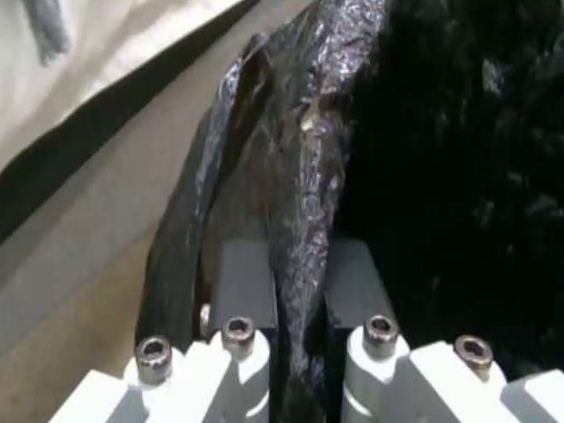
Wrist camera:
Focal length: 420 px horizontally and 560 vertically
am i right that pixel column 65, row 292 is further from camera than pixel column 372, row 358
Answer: yes
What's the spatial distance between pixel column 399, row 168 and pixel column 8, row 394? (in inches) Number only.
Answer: 18.5
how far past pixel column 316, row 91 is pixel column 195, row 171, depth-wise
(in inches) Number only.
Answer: 1.4
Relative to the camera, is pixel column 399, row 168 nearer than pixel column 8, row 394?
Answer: yes
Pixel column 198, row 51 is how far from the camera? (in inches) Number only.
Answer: 21.1
